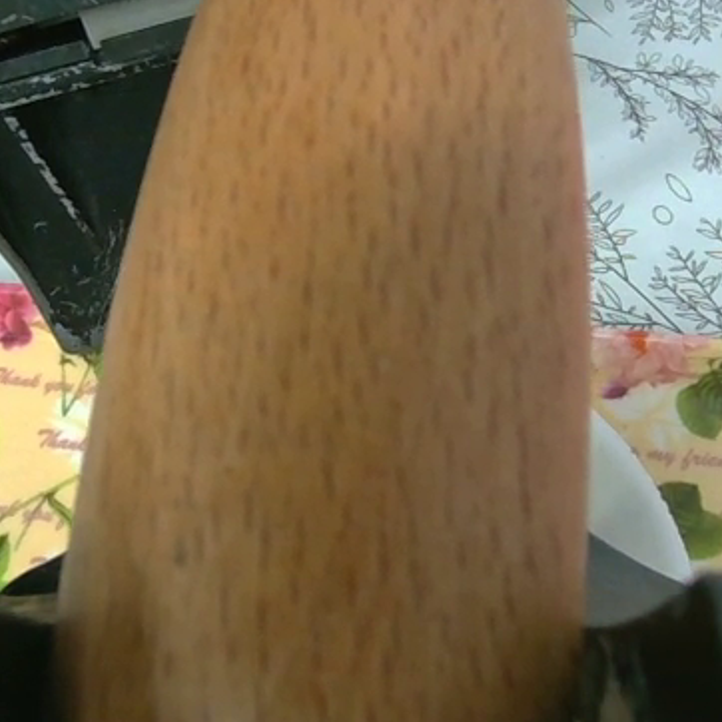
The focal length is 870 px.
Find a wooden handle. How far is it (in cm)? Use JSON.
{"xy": [322, 627], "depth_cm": 4.8}
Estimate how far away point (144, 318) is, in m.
0.056
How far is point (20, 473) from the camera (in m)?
0.240
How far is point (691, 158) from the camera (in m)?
0.271
